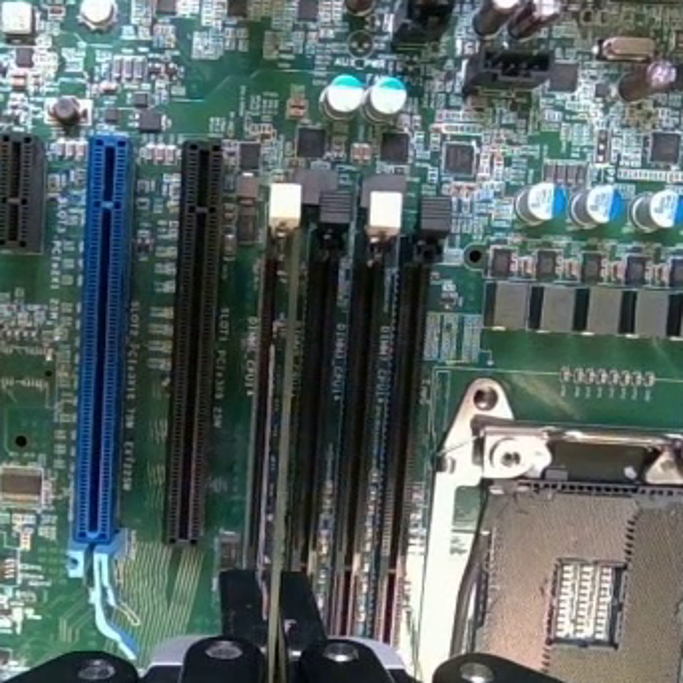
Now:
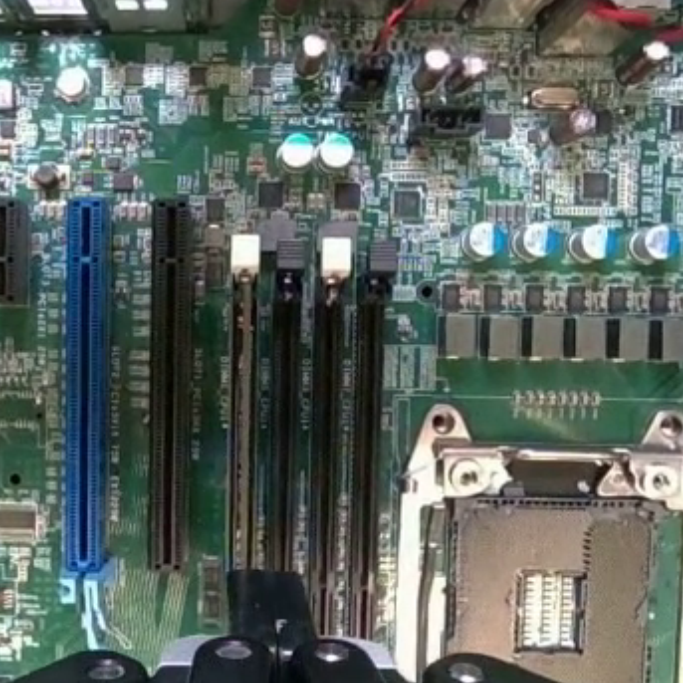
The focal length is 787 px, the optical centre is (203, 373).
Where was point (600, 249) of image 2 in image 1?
[668, 217]
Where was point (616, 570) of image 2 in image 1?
[659, 562]
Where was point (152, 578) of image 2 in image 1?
[165, 552]
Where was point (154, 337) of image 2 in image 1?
[179, 293]
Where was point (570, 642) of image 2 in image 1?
[605, 635]
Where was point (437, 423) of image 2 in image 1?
[478, 398]
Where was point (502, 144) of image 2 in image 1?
[567, 97]
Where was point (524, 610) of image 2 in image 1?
[559, 600]
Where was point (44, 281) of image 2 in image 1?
[60, 228]
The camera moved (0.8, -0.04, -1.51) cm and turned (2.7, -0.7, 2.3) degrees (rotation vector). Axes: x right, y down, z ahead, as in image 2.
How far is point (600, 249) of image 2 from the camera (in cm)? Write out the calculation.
In image 1: (668, 217)
Lens distortion: small
Corrected for the turn = (668, 217) rotated by (-2.7, 0.7, -2.3) degrees = (671, 236)
Parallax in x = 671 - 600 = 71 px
Pixels from centre = 671 - 203 = 468 px
Depth = (focal length * move right - pixels from centre * move ahead) / parallax = (787 * 0.8 - 468 * (-1.51)) / 71 = (629.6 - (-706.68)) / 71 = 1336.28 / 71 = 18.8 cm
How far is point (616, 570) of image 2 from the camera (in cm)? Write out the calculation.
In image 1: (659, 562)
Lens distortion: small
Corrected for the turn = (659, 562) rotated by (-2.7, 0.7, -2.3) degrees = (686, 584)
Parallax in x = 686 - 616 = 70 px
Pixels from centre = 686 - 203 = 483 px
Depth = (focal length * move right - pixels from centre * move ahead) / parallax = (787 * 0.8 - 483 * (-1.51)) / 70 = (629.6 - (-729.33)) / 70 = 1358.93 / 70 = 19.4 cm
